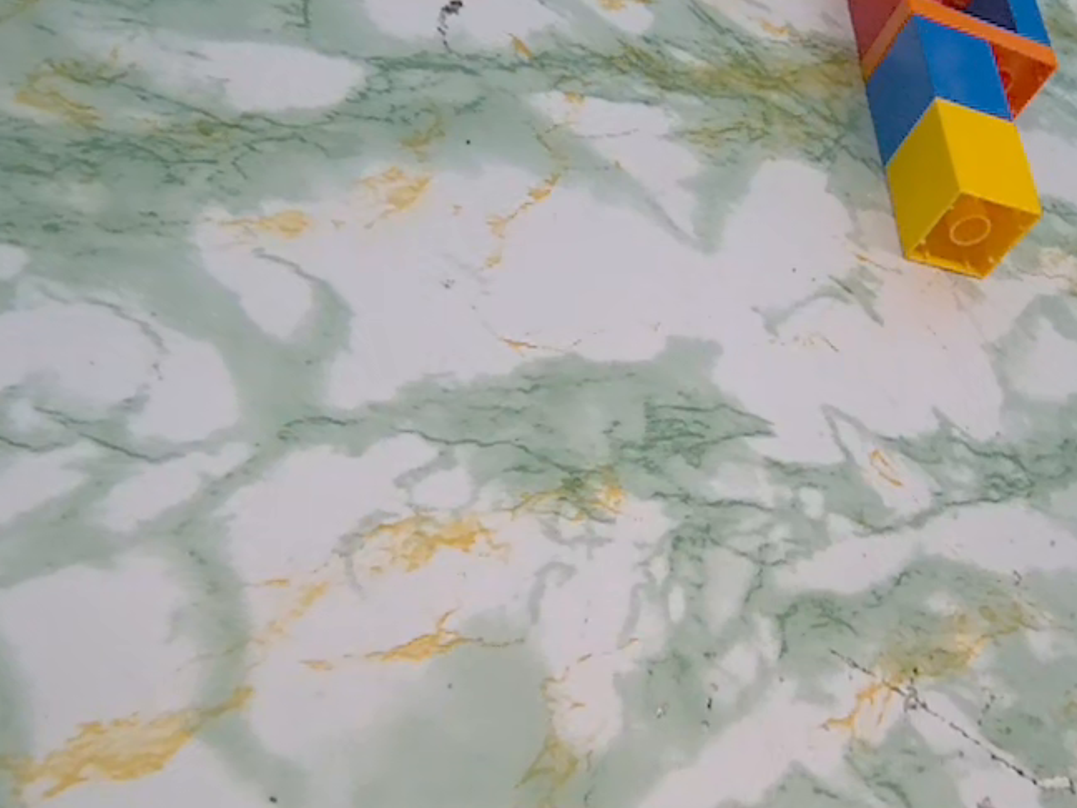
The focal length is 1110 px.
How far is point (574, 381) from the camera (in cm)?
28.1
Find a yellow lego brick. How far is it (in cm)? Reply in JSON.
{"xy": [958, 170], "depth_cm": 34.6}
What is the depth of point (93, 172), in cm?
25.2
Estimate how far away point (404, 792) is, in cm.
21.3
